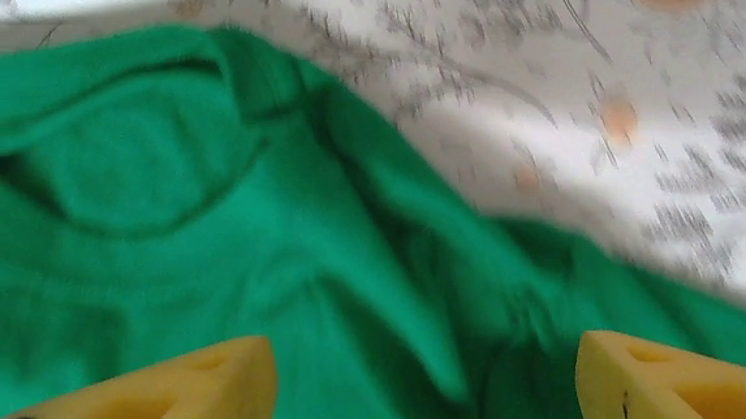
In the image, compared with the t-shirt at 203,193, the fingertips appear lower.
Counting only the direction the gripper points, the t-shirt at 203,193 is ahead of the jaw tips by 10.1 centimeters.
